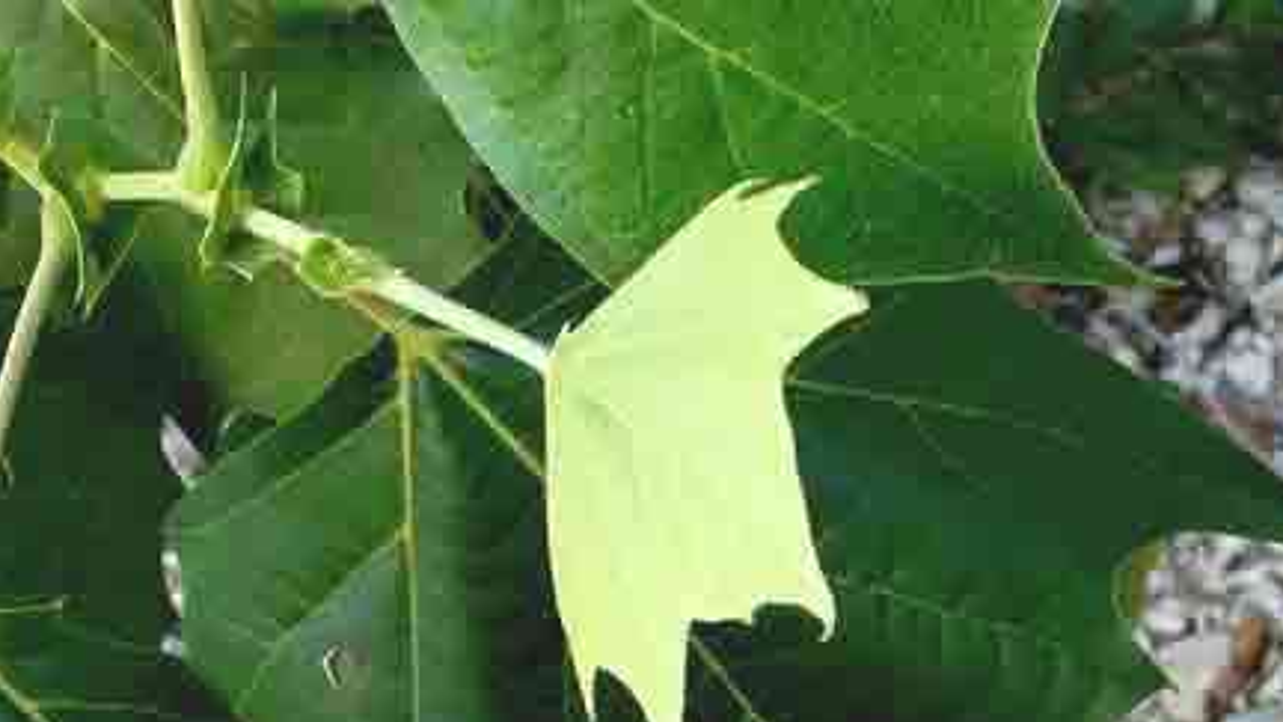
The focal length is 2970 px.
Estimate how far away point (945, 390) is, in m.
0.444
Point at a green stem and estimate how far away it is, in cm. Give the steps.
Pixel: (307, 239)
Opposite edges: (111, 173), (544, 352)
Span in pixels = sqrt((544 - 111)**2 + (352 - 173)**2) = 469 px
True span ~ 5.5 cm
Depth = focal length * true span / span in pixels = 2970 * 5.5 / 469 = 34.8 cm
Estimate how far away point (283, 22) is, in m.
0.444
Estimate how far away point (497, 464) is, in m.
0.447
